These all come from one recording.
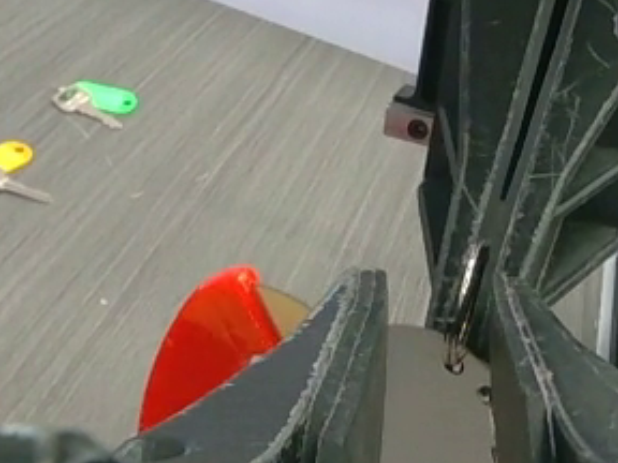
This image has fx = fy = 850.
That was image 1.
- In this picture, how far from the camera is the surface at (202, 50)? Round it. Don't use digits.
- seventy-two centimetres
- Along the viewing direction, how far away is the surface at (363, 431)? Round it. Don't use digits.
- eleven centimetres
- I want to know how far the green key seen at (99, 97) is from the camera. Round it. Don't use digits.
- sixty-four centimetres
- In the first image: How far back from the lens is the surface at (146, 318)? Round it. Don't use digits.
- fifty centimetres
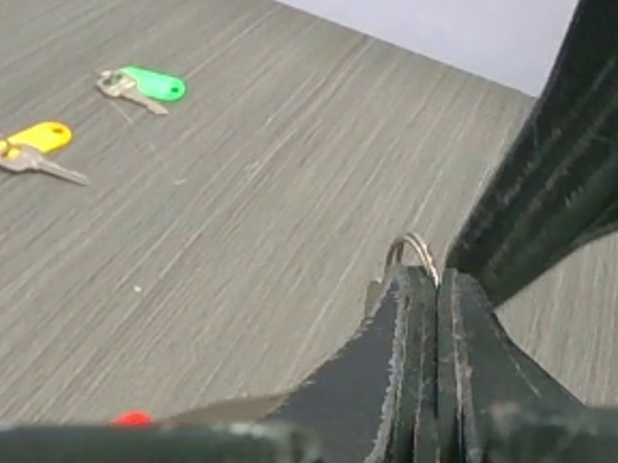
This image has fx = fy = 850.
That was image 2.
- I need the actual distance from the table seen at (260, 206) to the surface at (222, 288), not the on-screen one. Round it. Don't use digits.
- seven centimetres
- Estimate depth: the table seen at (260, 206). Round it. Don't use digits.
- fifty-two centimetres
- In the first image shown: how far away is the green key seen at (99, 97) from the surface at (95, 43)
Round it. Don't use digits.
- eight centimetres
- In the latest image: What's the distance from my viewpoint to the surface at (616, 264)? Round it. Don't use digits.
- fifty-three centimetres
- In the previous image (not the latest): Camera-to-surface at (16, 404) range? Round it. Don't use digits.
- forty-four centimetres
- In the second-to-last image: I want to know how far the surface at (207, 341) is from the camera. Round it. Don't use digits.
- eighteen centimetres
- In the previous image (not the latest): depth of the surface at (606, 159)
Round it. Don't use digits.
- nineteen centimetres
